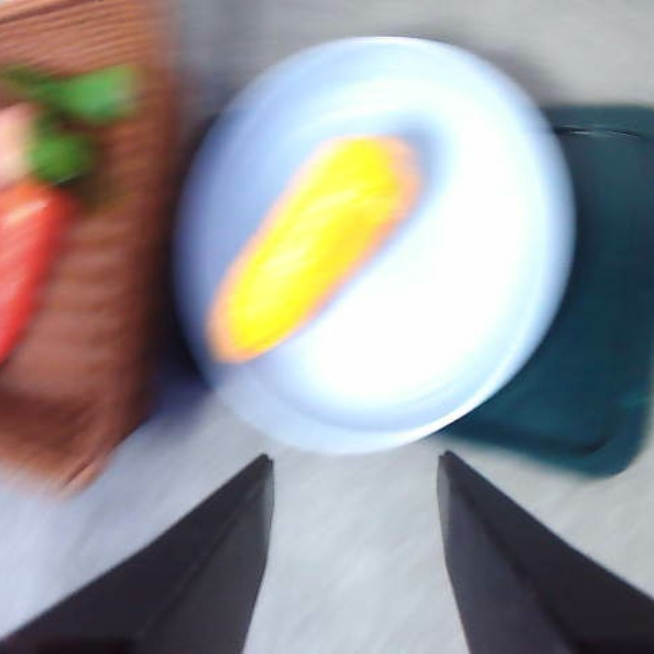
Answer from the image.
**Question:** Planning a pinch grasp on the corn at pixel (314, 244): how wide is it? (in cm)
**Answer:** About 4.7 cm.

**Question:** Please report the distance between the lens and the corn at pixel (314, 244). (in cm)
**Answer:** It's roughly 28.1 cm from the lens.

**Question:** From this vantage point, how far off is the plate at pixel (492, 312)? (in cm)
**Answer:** I'd say 28.0 cm.

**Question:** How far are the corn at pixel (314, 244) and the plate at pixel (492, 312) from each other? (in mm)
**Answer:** Somewhere around 87 mm.

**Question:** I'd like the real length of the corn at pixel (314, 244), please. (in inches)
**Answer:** It's about 5.5 in long.

